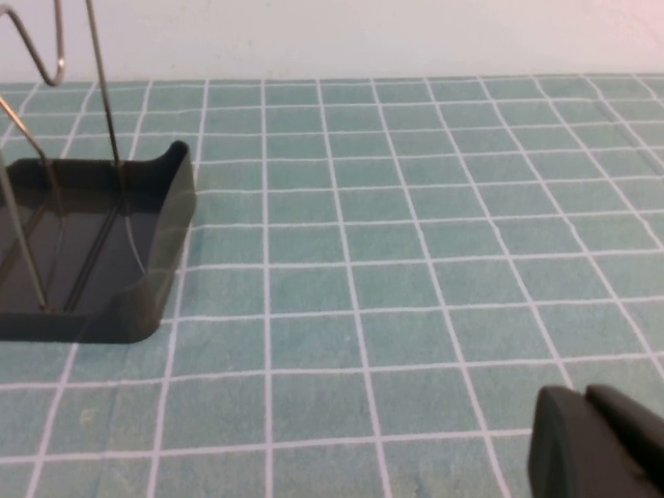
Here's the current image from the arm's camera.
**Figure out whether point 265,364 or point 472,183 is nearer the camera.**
Point 265,364

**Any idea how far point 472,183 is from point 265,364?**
Around 8.4 inches

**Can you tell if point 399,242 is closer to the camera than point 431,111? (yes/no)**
Yes

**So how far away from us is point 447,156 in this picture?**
Around 18.5 inches

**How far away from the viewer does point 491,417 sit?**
Around 11.4 inches

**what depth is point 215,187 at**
Around 17.0 inches

